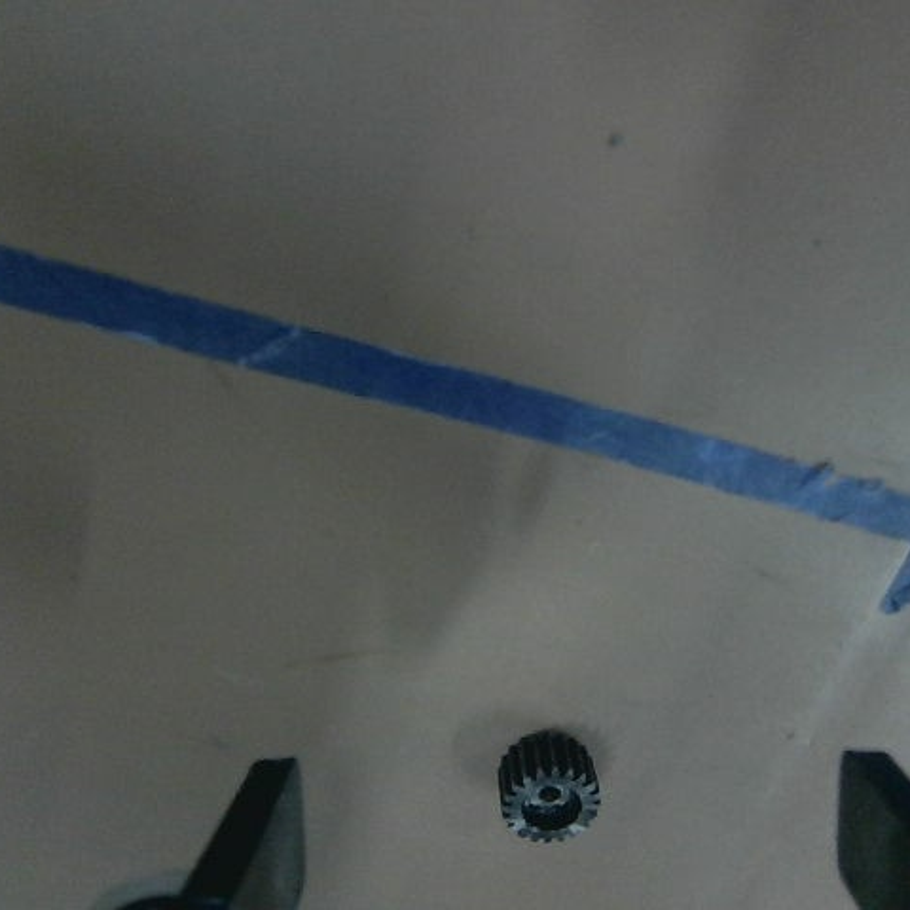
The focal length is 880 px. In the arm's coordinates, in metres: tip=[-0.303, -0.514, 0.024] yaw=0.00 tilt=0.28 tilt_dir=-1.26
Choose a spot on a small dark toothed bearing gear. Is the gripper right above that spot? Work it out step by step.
Small dark toothed bearing gear: pixel (548, 776)
Where the gripper would land: (542, 674)
Gap right in the image ≈ 0.000 m
Gap up in the image ≈ -0.020 m
Image right, in the arm's axes = (cos(yaw), sin(yaw)) = (cos(0.00), sin(0.00)) = (1.000, 0.000)
Image up, in the arm's axes = (-sin(yaw), cos(yaw)) = (0.000, 1.000)
Move = gap right × image right + gap up × image up = 0.000 × (1.000, 0.000) + (-0.020) × (0.000, 1.000) = (0.000, -0.020) m
New position = tip + move = (-0.303, -0.514) + (0.000, -0.020) = (-0.303, -0.534) m
Distance to move = √(0.000² + (-0.020)²) = 0.02000 m
Lined up (within 0.02 m)? 0.02000 ≥ 0.02, so no
